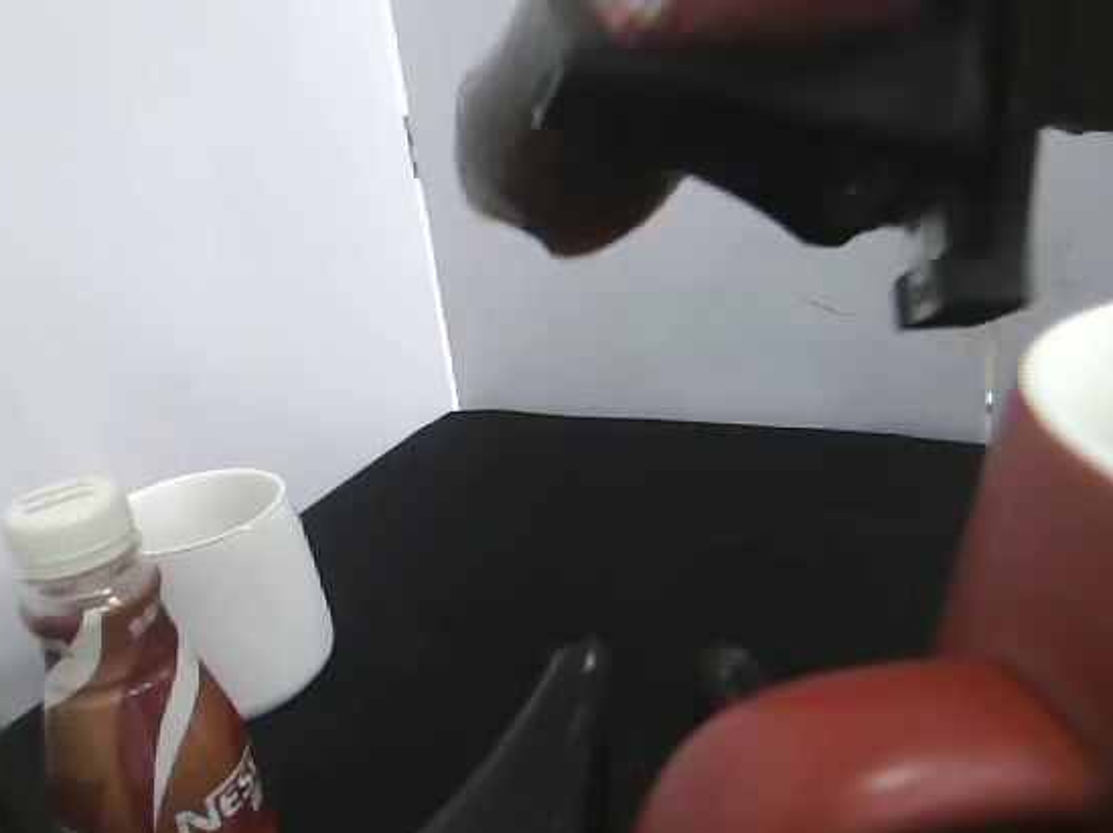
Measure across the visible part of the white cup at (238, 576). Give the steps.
Real span ≈ 12.2 cm
Edge pixels: (194, 473), (290, 699)
Apparent span = √((290 - 194)² + (699 - 473)²) = 246 px
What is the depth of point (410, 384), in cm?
74.0
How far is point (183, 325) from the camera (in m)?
0.543
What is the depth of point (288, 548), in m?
0.447
